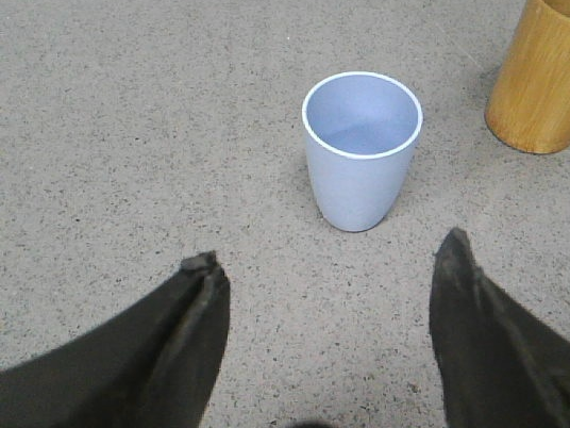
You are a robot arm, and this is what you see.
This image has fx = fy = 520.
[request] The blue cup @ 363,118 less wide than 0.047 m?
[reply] No
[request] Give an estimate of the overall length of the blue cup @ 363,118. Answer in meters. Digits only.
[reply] 0.114
